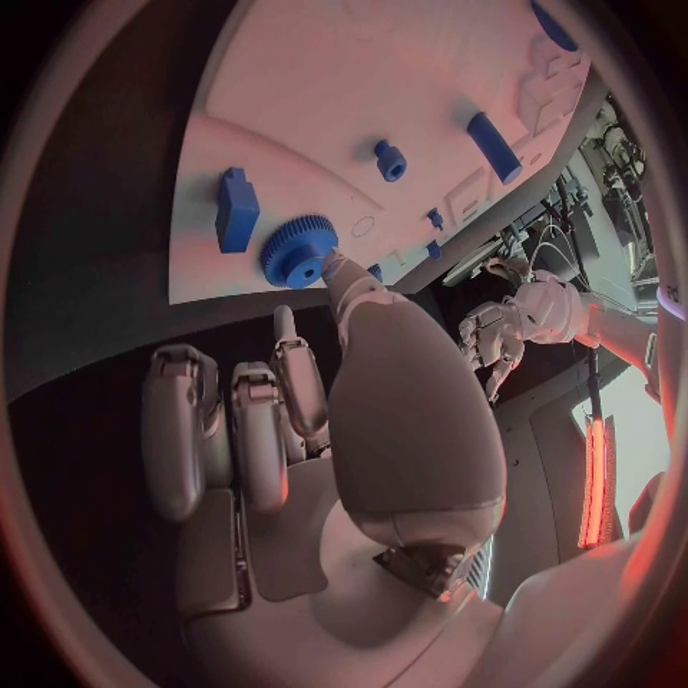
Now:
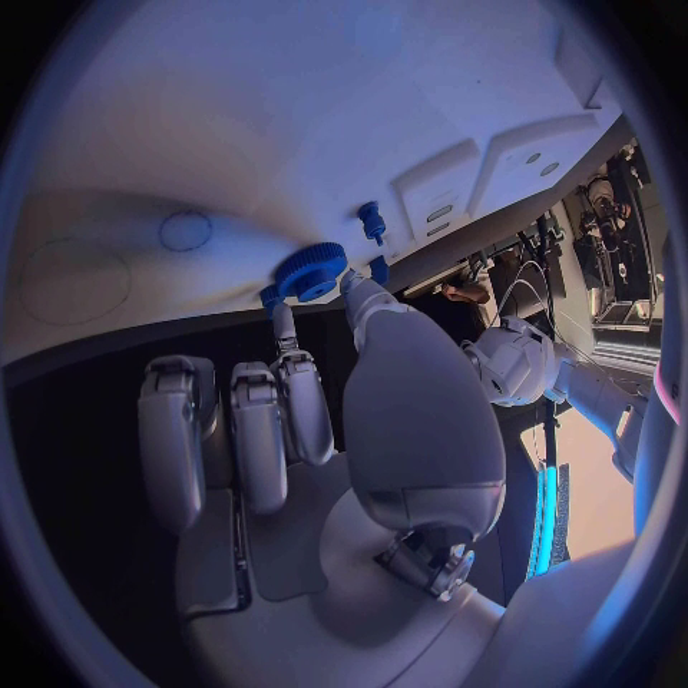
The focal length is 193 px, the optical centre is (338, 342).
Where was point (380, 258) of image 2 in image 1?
[434, 242]
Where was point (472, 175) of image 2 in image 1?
[484, 182]
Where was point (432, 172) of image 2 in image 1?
[463, 189]
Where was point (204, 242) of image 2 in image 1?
[364, 233]
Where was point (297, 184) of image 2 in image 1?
[408, 205]
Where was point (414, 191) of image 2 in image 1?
[455, 199]
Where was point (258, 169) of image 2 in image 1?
[399, 200]
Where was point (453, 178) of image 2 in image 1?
[474, 188]
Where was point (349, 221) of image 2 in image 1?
[422, 220]
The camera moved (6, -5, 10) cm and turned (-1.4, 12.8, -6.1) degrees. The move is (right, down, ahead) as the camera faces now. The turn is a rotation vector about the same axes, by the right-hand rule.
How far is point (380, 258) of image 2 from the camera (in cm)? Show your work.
In image 1: (434, 242)
Lens distortion: too large to triangulate
Estimated depth ≈ 21.2 cm
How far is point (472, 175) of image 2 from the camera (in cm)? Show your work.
In image 1: (484, 182)
Lens distortion: too large to triangulate
Estimated depth ≈ 9.2 cm
